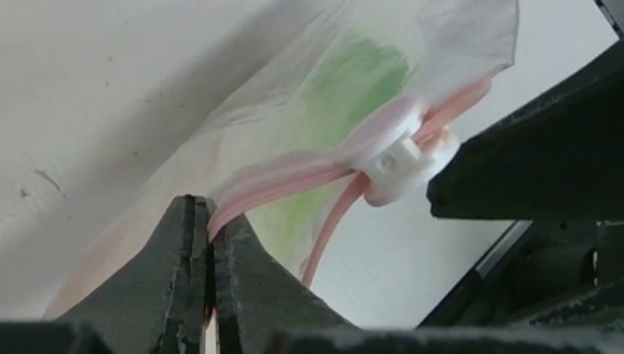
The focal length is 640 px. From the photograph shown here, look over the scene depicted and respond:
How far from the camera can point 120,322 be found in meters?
0.076

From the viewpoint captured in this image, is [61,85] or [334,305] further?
[334,305]

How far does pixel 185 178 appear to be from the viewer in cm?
39.6

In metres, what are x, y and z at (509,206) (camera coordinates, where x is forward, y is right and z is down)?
(0.158, 0.045, 0.007)

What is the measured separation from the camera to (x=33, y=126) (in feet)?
1.213

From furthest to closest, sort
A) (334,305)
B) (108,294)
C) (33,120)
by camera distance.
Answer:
(334,305) → (33,120) → (108,294)

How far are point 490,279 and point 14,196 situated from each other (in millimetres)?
349

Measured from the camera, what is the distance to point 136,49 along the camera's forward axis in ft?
1.333

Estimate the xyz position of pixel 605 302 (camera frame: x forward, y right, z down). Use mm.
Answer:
(114, 47, 20)

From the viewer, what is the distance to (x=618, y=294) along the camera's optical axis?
113 mm

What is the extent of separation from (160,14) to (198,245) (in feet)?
1.125

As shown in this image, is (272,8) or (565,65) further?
(565,65)

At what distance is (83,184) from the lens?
0.380m

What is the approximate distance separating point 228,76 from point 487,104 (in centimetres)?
22.2

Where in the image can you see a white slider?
(398, 159)

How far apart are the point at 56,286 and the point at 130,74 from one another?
0.461ft

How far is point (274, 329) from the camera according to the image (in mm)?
75

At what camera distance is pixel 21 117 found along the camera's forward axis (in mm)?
367
